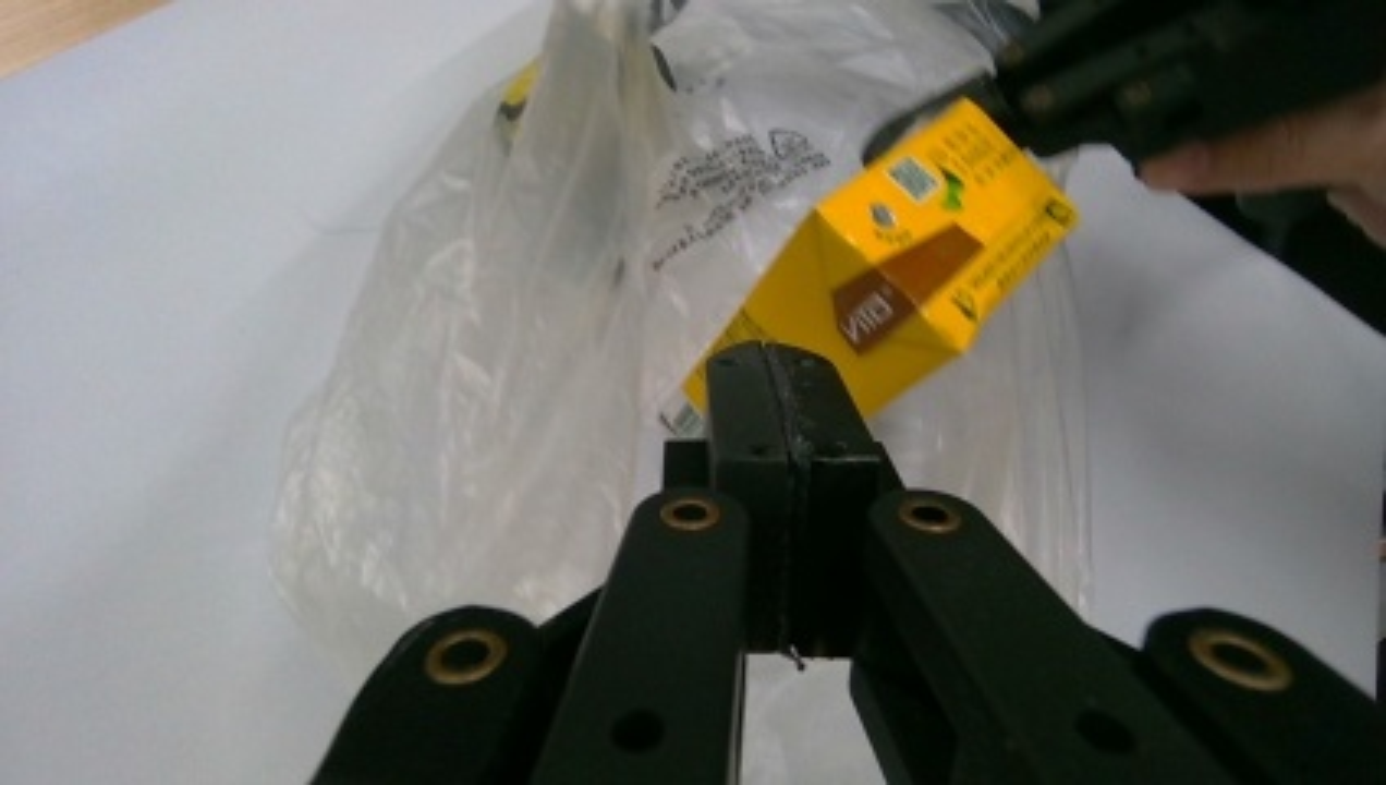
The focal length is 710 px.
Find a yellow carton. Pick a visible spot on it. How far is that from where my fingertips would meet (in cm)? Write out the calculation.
Where the fingertips would meet: at (756, 405), depth ≈ 11.2 cm
Yellow carton: at (916, 246), depth ≈ 14.0 cm
Forward = object depth - fingertip depth = 14.0 - 11.2 = 2.8 cm
Right of the fingertips ≈ 3.4 cm
Down from the fingertips ≈ -3.1 cm
Total distance = √(forward² + right² + down²) = √(2.8² + 3.4² + (-3.1)²) = 5.4 cm
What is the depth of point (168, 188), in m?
0.212
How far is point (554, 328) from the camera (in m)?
0.217
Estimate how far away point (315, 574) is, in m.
0.179
